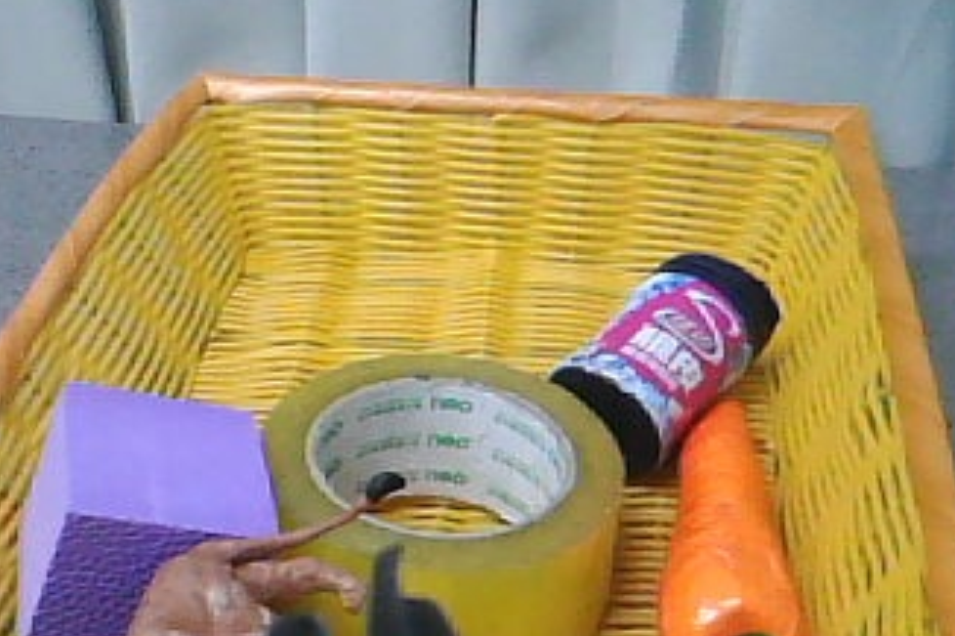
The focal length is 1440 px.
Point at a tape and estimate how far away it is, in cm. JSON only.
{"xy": [481, 438], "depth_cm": 47.1}
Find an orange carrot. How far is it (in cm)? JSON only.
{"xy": [730, 584], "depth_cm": 39.6}
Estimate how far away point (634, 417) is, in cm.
47.4
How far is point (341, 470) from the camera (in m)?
0.46
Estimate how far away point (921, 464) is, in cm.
40.1
